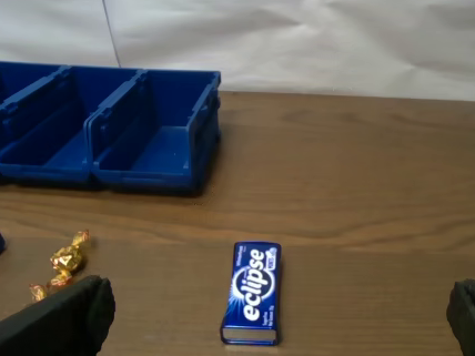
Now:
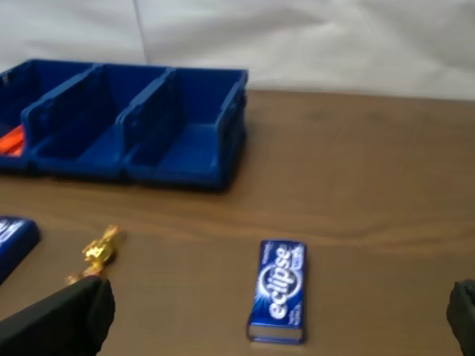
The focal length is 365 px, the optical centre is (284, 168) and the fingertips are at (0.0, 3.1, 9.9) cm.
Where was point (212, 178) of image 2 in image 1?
[185, 181]
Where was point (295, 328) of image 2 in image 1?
[270, 329]
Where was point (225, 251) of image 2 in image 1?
[199, 254]
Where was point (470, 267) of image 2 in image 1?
[441, 263]
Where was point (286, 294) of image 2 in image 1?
[260, 296]
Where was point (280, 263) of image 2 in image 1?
[254, 264]
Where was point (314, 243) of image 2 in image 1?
[288, 243]
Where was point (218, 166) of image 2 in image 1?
[190, 169]
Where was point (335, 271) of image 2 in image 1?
[310, 270]
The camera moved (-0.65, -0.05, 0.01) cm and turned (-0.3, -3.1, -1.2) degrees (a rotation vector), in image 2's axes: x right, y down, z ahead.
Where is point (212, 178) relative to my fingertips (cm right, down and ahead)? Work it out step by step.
In image 1: (185, 181)
Lens distortion: small
Corrected for the turn = (185, 181) rotated by (0.3, 3.1, 1.2) degrees = (206, 177)
Shift in x = 206 - 212 = -6 px, too small to triangulate
Depth by eye ≈ 35.5 cm
Right of the camera = (x - centre x) · depth / focal length = (212 - 284) · 35.5 / 365 = -7.0 cm
Down from the camera = (y - centre y) · depth / focal length = (178 - 168) · 35.5 / 365 = 1.0 cm
Offset = (right, down, depth) - fingertips = (-7.0, 1.0, 35.5) - (0.0, 3.1, 9.9) = (-7.0, -2.1, 25.6) cm
Would the fingertips close on that exact spot? no
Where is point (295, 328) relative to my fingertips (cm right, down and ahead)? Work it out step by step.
In image 1: (270, 329)
Lens distortion: small
Corrected for the turn = (270, 329) rotated by (0.3, 3.1, 1.2) degrees = (286, 326)
Shift in x = 286 - 295 = -9 px, too small to triangulate
Depth by eye ≈ 24.0 cm
Right of the camera = (x - centre x) · depth / focal length = (295 - 284) · 24.0 / 365 = 0.7 cm
Down from the camera = (y - centre y) · depth / focal length = (328 - 168) · 24.0 / 365 = 10.5 cm
Offset = (right, down, depth) - fingertips = (0.7, 10.5, 24.0) - (0.0, 3.1, 9.9) = (0.7, 7.4, 14.1) cm
Would the fingertips close on that exact spot? no
